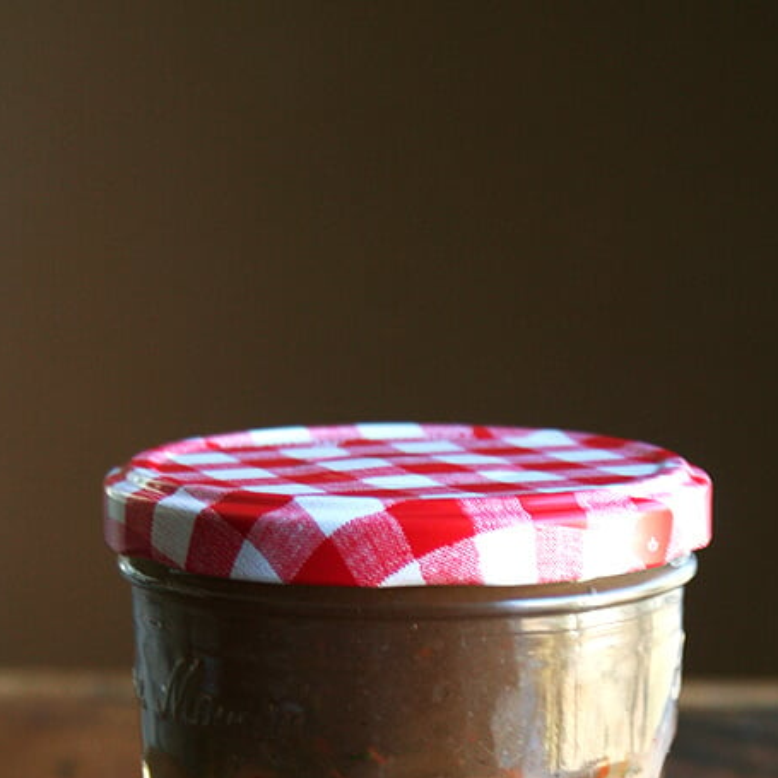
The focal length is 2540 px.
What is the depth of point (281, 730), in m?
0.353
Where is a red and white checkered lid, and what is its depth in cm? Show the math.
Pixel: (407, 505)
Edges: (105, 505), (710, 505)
Apparent size = 710 - 105 = 605 px
Actual size ~ 8.4 cm
Depth = focal length * actual size / apparent size = 2540 * 8.4 / 605 = 35.3 cm
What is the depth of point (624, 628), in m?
0.365
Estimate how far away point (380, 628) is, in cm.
34.6
